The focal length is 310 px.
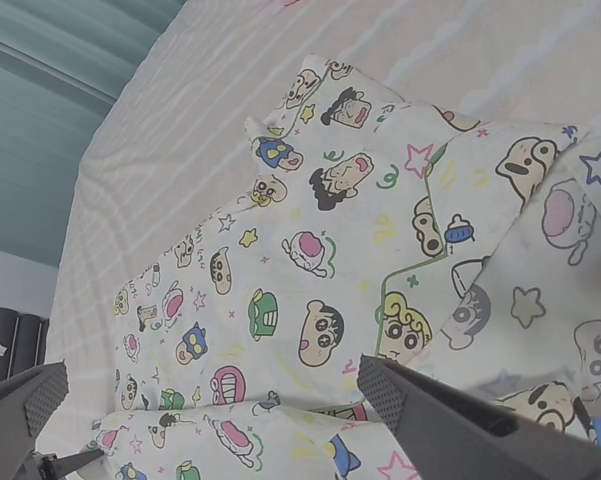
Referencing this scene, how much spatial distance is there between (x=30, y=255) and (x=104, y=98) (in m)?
1.546

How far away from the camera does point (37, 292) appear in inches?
72.62

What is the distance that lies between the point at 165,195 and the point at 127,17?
113.3cm

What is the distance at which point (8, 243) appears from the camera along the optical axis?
165.0 centimetres

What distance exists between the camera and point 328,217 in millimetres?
278

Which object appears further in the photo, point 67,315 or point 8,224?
point 8,224

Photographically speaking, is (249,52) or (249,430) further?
(249,52)

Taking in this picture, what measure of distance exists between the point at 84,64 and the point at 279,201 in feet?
4.715

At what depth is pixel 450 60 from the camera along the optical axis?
24.6 cm

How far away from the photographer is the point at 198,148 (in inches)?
19.00

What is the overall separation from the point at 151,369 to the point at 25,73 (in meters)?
1.534

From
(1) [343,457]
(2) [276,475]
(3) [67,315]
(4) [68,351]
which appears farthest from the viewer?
(3) [67,315]

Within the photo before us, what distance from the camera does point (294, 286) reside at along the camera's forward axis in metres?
0.280

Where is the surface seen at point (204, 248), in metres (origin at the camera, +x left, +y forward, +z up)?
(0.117, 0.373, -0.012)

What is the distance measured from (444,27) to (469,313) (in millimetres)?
246

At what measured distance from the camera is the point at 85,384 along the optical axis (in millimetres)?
501

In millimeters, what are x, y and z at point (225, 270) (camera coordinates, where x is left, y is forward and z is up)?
(81, 339, -35)

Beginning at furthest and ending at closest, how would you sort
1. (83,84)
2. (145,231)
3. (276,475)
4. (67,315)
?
(83,84) > (67,315) > (145,231) > (276,475)

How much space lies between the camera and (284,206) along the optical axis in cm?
31.5

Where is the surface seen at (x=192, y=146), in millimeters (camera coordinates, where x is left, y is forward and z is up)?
(182, 501, 163)

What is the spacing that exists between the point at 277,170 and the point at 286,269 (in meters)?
0.101

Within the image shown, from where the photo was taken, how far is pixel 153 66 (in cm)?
86.1
